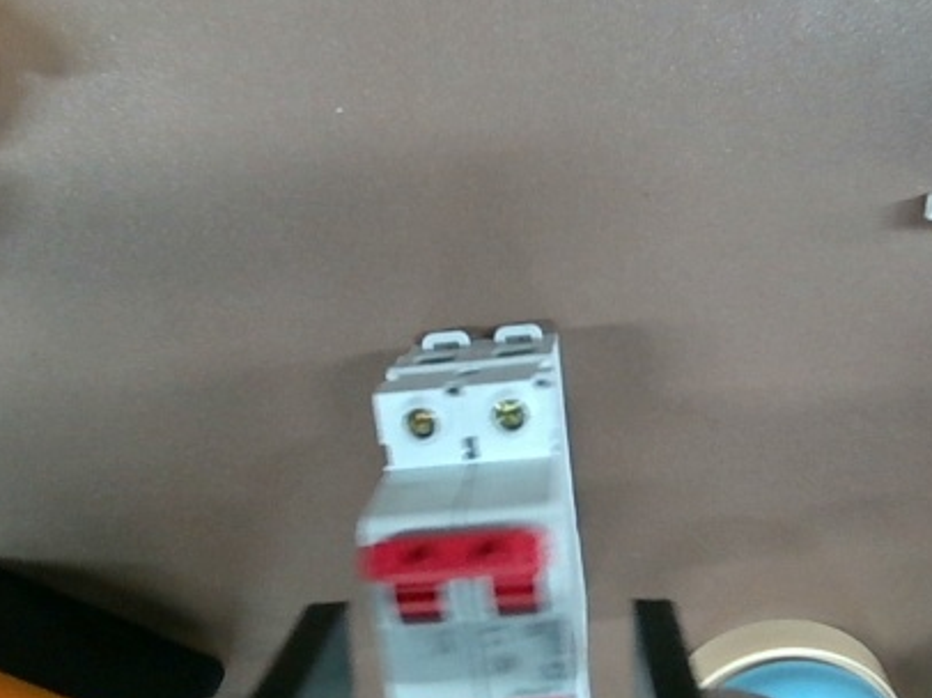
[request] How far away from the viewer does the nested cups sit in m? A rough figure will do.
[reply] Not in frame.
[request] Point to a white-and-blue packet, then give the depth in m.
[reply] No white-and-blue packet in this image.
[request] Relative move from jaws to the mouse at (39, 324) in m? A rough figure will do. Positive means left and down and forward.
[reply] Can't see any mouse.
